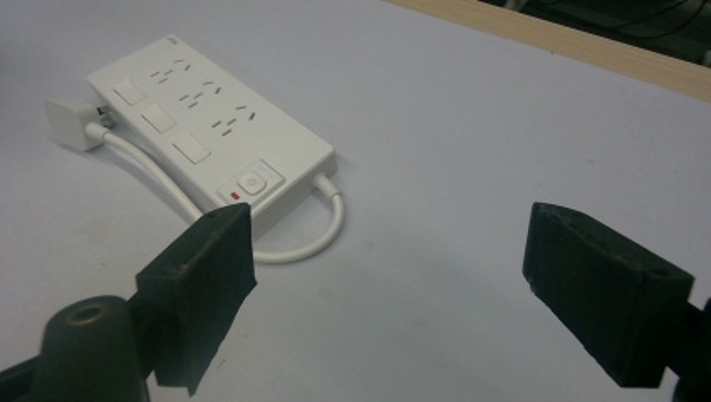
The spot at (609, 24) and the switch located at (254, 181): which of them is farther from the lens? spot at (609, 24)
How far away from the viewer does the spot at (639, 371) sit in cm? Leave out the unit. 6.8
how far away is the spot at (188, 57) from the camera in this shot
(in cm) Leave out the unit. 31.5
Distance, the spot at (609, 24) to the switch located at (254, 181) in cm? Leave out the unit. 169.0
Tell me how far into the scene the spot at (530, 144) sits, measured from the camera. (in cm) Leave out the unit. 28.7
